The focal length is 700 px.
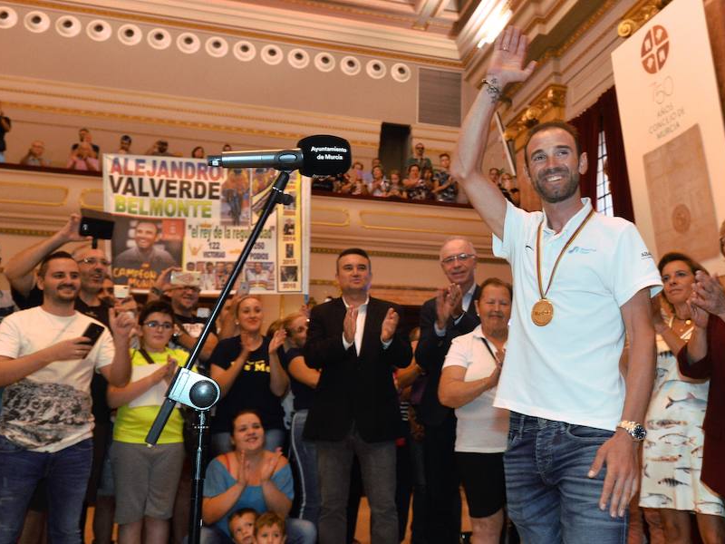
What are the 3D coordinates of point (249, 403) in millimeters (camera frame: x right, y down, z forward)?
(-635, 742, 3924)

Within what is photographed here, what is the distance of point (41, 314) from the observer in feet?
10.7

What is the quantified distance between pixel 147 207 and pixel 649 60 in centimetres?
478

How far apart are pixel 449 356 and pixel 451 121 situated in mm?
10267

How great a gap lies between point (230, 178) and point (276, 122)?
489 cm

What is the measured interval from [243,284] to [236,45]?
8167 millimetres

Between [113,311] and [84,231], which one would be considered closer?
[113,311]

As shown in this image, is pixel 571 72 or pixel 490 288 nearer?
pixel 490 288

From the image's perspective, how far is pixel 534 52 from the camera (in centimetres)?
1055

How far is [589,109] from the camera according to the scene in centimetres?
923

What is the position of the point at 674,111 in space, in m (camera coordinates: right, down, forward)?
(2.47, -1.27, 5.54)

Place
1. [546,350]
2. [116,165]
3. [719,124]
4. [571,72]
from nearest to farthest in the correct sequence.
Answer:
[546,350]
[719,124]
[116,165]
[571,72]

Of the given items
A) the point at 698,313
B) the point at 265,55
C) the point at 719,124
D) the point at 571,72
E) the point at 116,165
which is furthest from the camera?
the point at 265,55

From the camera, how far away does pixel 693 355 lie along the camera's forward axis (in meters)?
2.85

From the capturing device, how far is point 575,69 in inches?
393

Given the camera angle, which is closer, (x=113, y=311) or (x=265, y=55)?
(x=113, y=311)

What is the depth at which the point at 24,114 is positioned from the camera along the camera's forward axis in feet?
35.9

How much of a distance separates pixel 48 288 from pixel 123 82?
9122 millimetres

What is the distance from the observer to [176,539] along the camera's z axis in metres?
3.79

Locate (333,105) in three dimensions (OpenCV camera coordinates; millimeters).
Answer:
(-503, -2931, 12310)

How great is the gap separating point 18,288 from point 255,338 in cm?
131

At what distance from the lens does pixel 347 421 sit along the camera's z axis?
3369mm

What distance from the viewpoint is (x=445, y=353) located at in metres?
3.60
